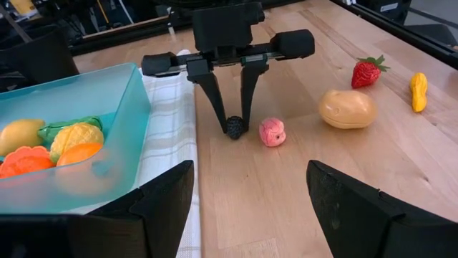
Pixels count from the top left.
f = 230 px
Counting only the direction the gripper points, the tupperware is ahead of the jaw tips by 24.5 cm.
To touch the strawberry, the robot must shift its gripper 15.9 cm right, 2.9 cm up and 19.8 cm forward.
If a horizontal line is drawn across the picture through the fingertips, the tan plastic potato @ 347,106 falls above it.
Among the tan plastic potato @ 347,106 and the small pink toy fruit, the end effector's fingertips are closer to the small pink toy fruit.
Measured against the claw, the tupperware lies left.
